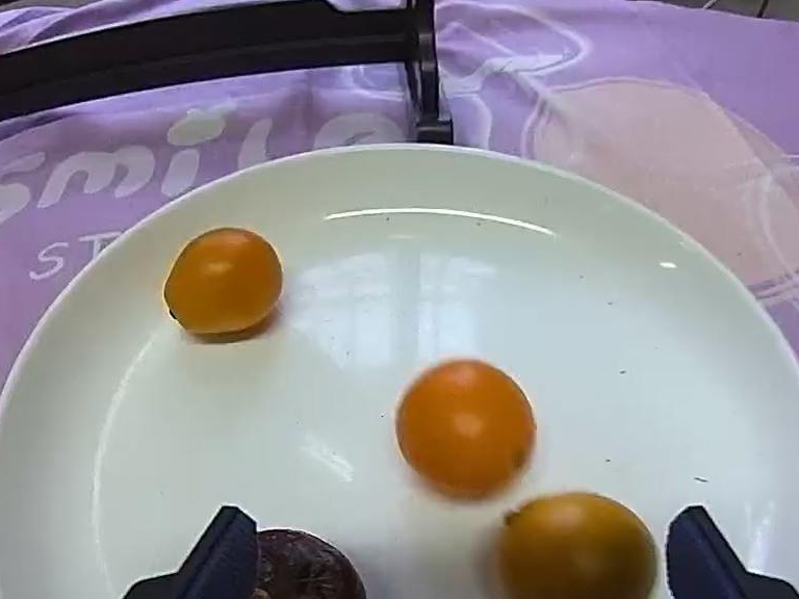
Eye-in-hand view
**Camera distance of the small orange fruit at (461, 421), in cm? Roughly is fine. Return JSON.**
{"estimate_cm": 17}

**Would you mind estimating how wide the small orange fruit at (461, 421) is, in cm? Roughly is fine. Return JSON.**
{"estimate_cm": 4}

